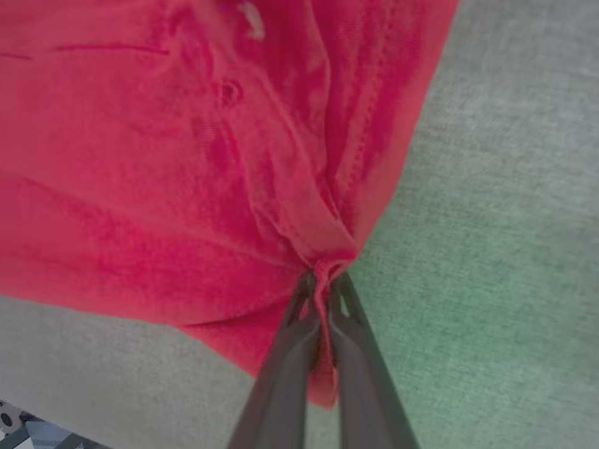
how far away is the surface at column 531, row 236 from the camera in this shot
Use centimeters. The surface at column 531, row 236 sits about 8.3 centimeters away.
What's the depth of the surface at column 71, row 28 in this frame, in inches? Looks like 3.7 inches.
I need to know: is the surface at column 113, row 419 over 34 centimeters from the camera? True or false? False.
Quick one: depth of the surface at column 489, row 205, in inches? Somewhere near 3.3 inches.
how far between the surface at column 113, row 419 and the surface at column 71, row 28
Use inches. Roughly 6.5 inches in a straight line.
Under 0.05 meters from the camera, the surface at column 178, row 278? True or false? False.
